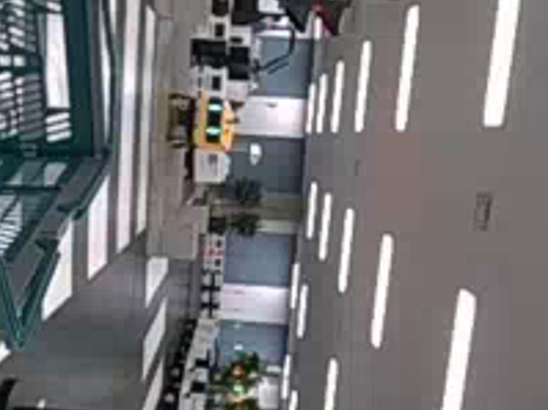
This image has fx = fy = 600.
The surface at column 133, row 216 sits 18.2 ft from the camera.
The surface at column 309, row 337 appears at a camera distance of 31.6 ft.
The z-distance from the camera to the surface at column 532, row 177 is 11.8 ft.
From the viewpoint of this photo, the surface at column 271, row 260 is 35.7 ft away.
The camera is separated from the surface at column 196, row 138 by 23.1 ft.
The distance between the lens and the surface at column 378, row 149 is 24.6 ft.
